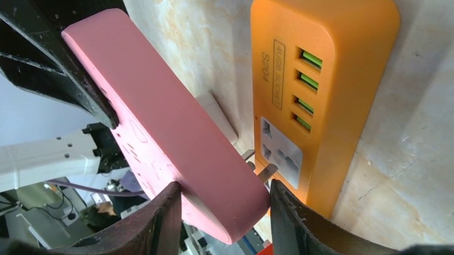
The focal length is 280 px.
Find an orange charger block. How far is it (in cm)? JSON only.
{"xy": [323, 30], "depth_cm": 8.9}
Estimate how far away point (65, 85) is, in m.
0.16
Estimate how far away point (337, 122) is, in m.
0.12
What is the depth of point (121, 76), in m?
0.13
